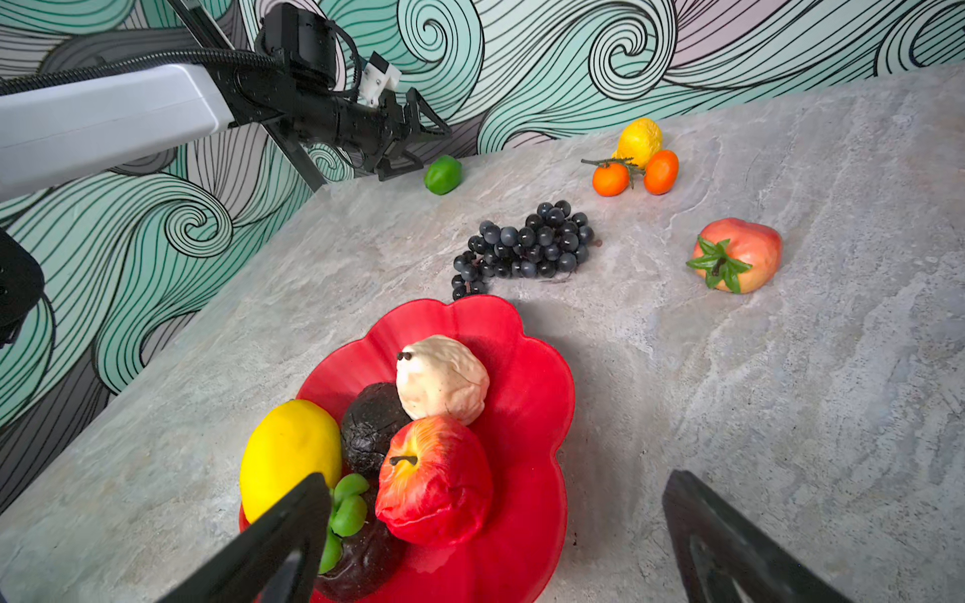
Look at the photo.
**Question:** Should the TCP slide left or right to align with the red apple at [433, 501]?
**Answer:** left

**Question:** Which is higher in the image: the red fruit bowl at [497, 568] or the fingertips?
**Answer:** the fingertips

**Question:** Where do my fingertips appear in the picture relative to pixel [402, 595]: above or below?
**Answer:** above

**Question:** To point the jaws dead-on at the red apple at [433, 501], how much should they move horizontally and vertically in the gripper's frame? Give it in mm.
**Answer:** left by 33 and down by 92

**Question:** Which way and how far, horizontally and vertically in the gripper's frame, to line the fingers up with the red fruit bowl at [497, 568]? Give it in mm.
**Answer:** right by 2 and down by 120

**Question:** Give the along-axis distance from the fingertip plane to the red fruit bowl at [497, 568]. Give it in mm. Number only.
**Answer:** 43

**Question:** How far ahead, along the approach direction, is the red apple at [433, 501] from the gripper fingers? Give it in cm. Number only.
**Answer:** 6.0

